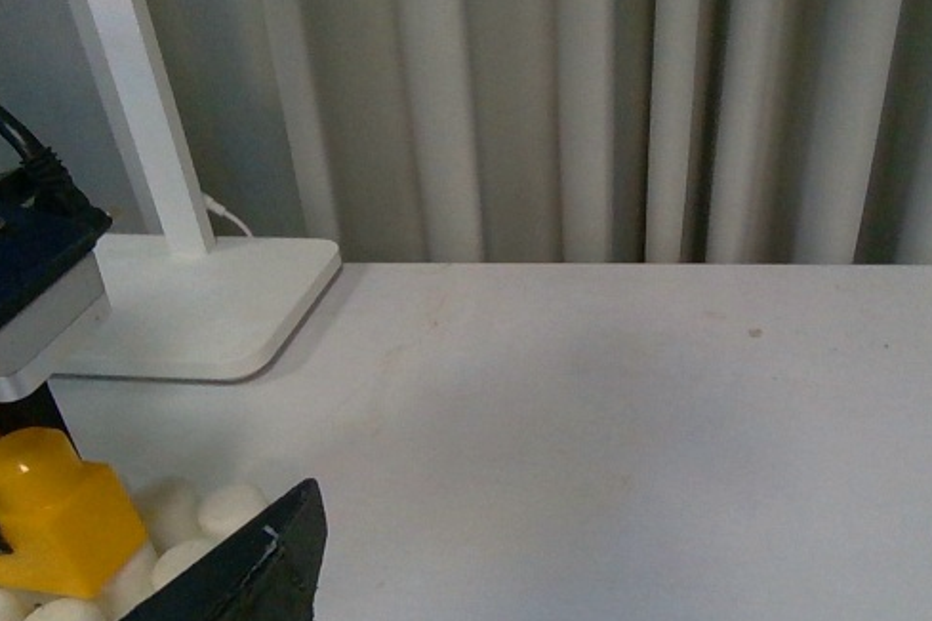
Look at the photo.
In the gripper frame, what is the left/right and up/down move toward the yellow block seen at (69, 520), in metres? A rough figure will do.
0.17 metres left; 0.11 metres down

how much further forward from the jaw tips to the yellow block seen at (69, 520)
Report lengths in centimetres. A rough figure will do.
11 centimetres

